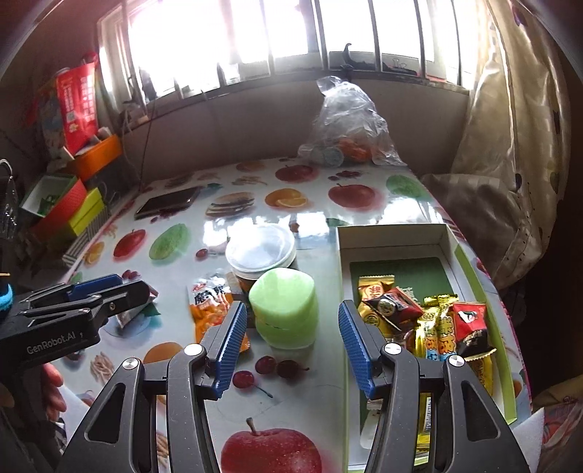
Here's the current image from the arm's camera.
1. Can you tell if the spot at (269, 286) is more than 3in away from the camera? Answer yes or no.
Yes
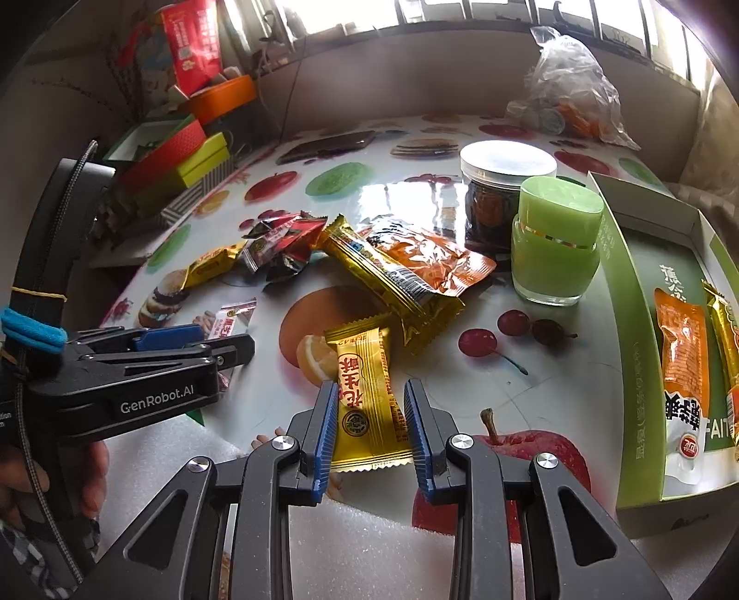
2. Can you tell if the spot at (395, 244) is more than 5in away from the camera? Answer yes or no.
Yes
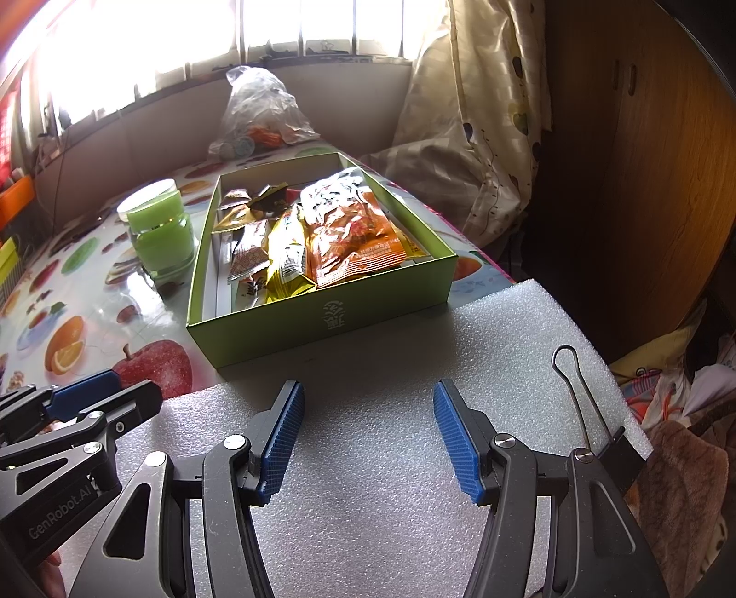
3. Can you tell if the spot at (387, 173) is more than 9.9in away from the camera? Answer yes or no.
Yes
